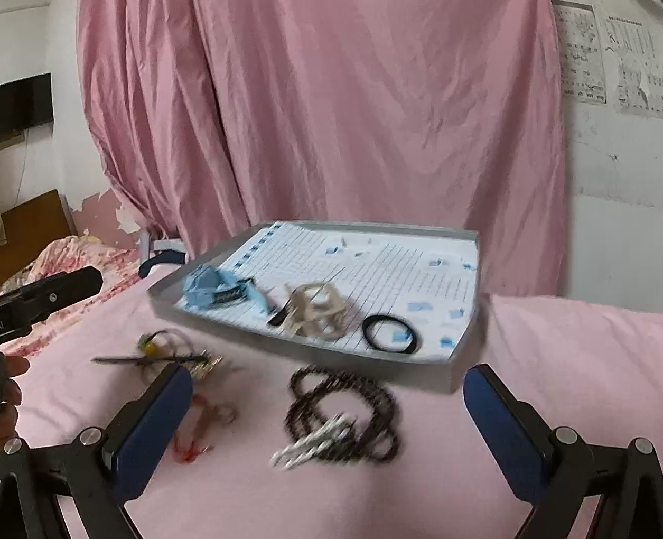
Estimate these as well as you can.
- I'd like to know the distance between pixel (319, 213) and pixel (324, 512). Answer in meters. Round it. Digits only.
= 0.88
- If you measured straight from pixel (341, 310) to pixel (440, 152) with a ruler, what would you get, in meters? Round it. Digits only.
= 0.58
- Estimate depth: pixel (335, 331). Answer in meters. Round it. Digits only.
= 0.29
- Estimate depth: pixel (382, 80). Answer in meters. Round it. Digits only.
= 0.68
